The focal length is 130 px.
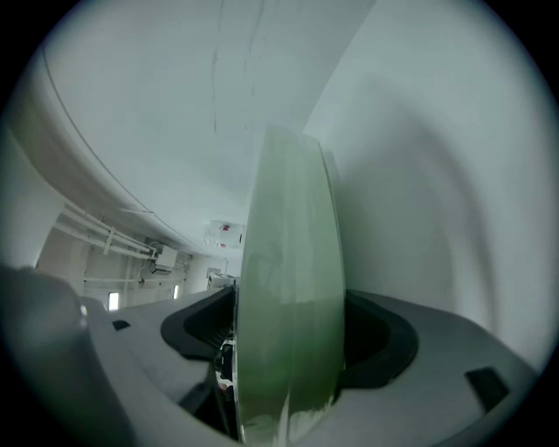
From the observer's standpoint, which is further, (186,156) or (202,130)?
(186,156)

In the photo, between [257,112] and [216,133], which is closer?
[257,112]

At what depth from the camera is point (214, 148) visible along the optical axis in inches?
21.31

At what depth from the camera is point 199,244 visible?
292.5 centimetres

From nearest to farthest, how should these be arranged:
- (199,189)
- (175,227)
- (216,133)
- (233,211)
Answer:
(216,133)
(199,189)
(233,211)
(175,227)

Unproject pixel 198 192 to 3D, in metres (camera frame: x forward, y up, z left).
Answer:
(0.886, 0.227, 0.609)

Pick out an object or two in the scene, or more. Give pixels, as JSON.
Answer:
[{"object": "board", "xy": [288, 297]}]

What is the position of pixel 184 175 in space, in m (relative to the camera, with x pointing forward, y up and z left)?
(0.703, 0.303, 0.603)

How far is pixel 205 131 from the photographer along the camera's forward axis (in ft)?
1.48

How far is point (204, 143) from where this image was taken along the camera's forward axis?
51.0 centimetres

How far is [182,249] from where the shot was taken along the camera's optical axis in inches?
151.70

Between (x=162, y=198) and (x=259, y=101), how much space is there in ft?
3.93

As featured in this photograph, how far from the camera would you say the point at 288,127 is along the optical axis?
0.44 metres

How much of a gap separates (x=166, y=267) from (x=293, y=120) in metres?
4.13

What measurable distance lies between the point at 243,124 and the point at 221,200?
26.30 inches

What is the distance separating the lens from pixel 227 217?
1297 millimetres

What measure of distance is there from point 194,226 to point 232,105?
1711 mm

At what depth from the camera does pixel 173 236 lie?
7.788 feet
